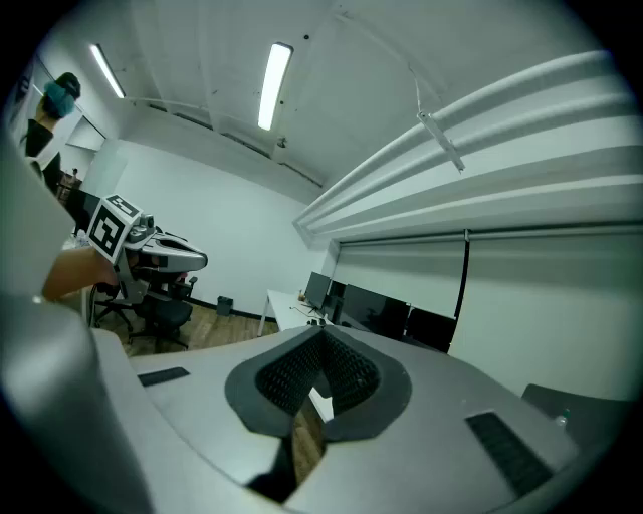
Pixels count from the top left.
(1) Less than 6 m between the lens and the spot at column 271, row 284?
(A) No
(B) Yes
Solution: B
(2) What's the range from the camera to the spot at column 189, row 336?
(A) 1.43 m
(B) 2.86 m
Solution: A
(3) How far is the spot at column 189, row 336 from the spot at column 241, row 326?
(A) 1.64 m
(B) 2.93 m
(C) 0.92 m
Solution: C
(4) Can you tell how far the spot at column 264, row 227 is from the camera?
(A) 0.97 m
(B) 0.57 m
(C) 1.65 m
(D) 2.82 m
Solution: D
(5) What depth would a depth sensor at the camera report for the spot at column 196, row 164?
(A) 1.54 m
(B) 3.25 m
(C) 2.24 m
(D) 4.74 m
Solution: C
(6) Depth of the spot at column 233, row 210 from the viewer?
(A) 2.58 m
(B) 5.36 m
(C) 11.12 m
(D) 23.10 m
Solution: A
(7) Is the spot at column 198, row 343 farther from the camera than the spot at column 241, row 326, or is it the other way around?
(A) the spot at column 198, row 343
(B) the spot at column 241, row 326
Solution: B
